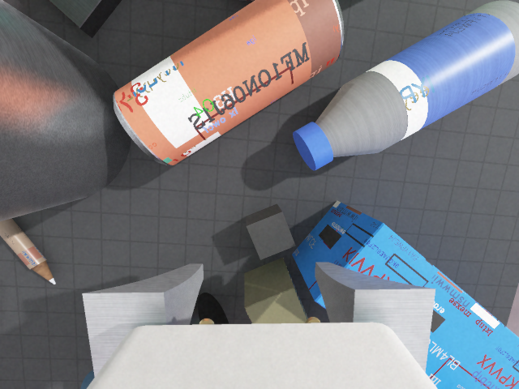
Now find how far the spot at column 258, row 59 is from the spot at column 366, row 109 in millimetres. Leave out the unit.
68
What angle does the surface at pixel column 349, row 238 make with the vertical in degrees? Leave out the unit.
0
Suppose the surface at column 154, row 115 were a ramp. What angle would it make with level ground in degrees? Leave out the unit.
6
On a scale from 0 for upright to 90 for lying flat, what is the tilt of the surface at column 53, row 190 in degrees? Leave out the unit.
0
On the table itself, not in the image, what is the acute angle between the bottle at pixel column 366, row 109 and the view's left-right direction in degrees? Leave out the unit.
29
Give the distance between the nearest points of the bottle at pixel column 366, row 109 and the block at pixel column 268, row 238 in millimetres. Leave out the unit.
36
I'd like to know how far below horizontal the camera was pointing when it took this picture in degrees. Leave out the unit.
80
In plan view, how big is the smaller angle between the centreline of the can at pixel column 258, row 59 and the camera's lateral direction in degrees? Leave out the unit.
32
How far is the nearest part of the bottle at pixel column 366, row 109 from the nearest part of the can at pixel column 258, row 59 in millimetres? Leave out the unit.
15
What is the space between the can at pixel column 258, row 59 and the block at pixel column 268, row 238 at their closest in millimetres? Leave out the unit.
61
